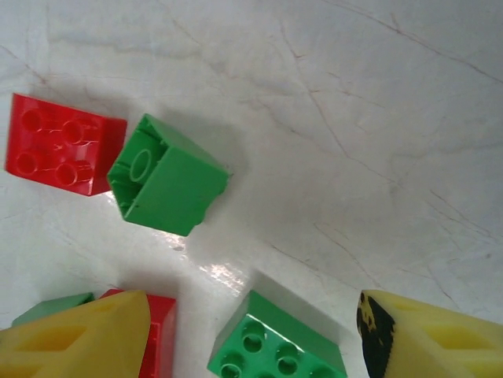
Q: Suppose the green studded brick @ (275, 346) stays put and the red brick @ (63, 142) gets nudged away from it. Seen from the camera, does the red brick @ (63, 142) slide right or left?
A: Left.
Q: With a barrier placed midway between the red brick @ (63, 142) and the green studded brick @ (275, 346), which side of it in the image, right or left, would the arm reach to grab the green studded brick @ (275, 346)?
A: Right.
